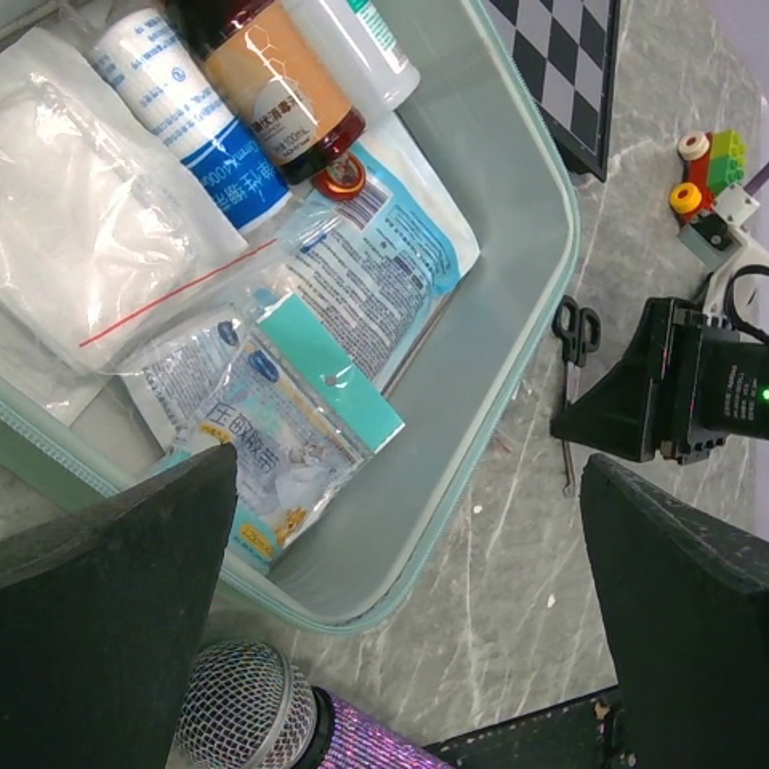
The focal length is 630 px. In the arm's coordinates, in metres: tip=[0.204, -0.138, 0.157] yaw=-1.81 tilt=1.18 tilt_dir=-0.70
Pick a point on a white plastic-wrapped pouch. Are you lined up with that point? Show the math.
White plastic-wrapped pouch: pixel (76, 225)
Where the gripper would land if lowered vertically: (166, 454)
Error right in the picture ≈ -0.040 m
Error up in the picture ≈ 0.078 m
Picture right, in the arm's axes = (cos(yaw), sin(yaw)) = (cos(-1.81), sin(-1.81)) = (-0.237, -0.972)
Picture up, in the arm's axes = (-sin(yaw), cos(yaw)) = (0.972, -0.237)
Move = error right · picture right + error up · picture up = -0.040 · (-0.237, -0.972) + 0.078 · (0.972, -0.237) = (0.085, 0.020) m
Target = tip + move = (0.204, -0.138) + (0.085, 0.020) = (0.289, -0.118) m
Length of the move = √(0.085² + 0.020²) = 0.087 m
Lined up (within 0.02 m)? 0.087 ≥ 0.02, so no
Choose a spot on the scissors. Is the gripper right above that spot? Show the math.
Scissors: pixel (574, 324)
Where the gripper would land if lowered vertically: (166, 454)
Error right in the picture ≈ 0.305 m
Error up in the picture ≈ 0.098 m
Picture right, in the arm's axes = (cos(yaw), sin(yaw)) = (cos(-1.81), sin(-1.81)) = (-0.237, -0.972)
Picture up, in the arm's axes = (-sin(yaw), cos(yaw)) = (0.972, -0.237)
Move = error right · picture right + error up · picture up = 0.305 · (-0.237, -0.972) + 0.098 · (0.972, -0.237) = (0.023, -0.320) m
Target = tip + move = (0.204, -0.138) + (0.023, -0.320) = (0.227, -0.458) m
Length of the move = √(0.023² + (-0.320)²) = 0.321 m
Lined up (within 0.02 m)? 0.321 ≥ 0.02, so no
